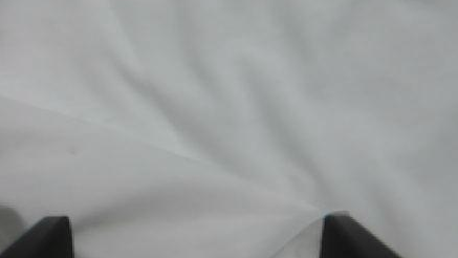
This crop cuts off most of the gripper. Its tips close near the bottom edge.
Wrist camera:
Operator: Would you say the shirt at pixel (210,80) is less than 20 cm from the gripper's fingertips?
(A) No
(B) Yes
Robot: B
